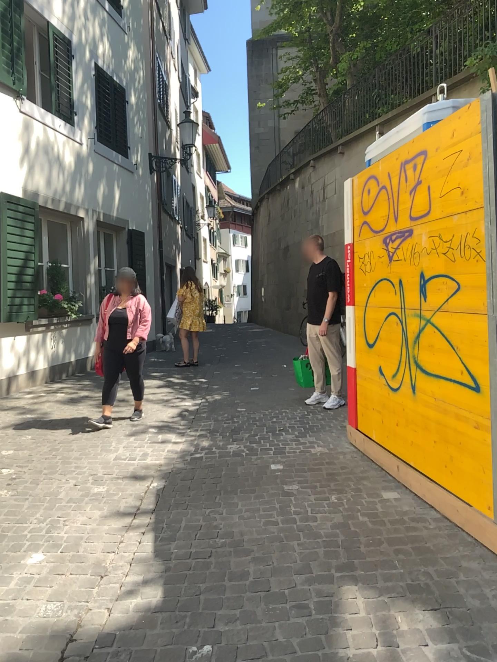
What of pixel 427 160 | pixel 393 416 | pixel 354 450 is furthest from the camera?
pixel 354 450

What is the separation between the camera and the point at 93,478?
155 inches

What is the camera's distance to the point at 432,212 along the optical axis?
3.05 metres

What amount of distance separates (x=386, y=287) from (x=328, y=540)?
1748 mm

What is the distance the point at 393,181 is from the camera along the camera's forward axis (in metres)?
3.58

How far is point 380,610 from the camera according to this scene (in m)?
2.25

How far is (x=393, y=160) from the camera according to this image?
354 centimetres

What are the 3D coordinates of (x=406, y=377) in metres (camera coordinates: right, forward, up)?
(1.00, 3.54, -0.31)

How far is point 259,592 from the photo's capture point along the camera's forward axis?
2430mm

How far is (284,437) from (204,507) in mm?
1561

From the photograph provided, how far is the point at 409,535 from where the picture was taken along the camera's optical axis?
114 inches

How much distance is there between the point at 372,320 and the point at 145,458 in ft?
6.81

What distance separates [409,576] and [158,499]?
1683 mm

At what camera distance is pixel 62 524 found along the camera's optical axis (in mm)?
3156

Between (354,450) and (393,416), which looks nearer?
(393,416)

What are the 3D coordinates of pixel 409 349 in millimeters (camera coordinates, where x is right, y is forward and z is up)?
(1001, 3486, -126)

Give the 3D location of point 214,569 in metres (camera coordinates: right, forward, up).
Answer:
(-0.17, 2.65, -1.14)

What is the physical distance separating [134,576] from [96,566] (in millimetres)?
232

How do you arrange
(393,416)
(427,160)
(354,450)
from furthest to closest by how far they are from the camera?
(354,450) → (393,416) → (427,160)

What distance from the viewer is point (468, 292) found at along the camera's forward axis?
2.77m

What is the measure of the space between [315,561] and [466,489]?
90 cm
